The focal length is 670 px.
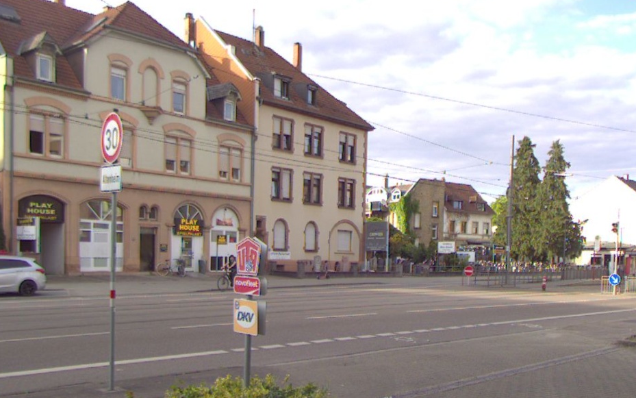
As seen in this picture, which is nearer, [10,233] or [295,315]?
[295,315]

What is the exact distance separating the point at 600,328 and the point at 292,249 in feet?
108

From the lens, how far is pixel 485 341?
13.7 m

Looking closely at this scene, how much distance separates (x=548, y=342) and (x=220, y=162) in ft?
107

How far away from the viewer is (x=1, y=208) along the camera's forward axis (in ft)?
109

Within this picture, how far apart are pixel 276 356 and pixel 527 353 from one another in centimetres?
453

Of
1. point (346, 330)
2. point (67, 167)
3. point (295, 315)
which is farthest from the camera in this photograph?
point (67, 167)

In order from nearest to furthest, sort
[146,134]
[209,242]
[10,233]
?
[10,233]
[146,134]
[209,242]

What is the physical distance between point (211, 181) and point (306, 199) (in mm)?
8760

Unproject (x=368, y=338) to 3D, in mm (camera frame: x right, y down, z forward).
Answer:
(1061, 2808, 13895)

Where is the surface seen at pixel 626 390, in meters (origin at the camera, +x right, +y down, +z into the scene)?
(3.96, 2.34, 8.34)

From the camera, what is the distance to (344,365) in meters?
10.4

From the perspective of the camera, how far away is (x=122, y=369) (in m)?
10.0

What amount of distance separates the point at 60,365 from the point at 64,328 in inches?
159

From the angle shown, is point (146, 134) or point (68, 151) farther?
point (146, 134)

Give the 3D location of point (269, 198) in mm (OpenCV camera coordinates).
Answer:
(-3330, -14, 46590)

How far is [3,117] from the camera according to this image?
33.5 m

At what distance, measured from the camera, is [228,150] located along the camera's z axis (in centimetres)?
4404

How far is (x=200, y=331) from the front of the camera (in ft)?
46.0

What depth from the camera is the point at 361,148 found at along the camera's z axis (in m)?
54.2

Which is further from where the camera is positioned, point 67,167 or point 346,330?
point 67,167

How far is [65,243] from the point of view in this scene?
35498 millimetres

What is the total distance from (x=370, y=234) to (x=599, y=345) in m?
40.0
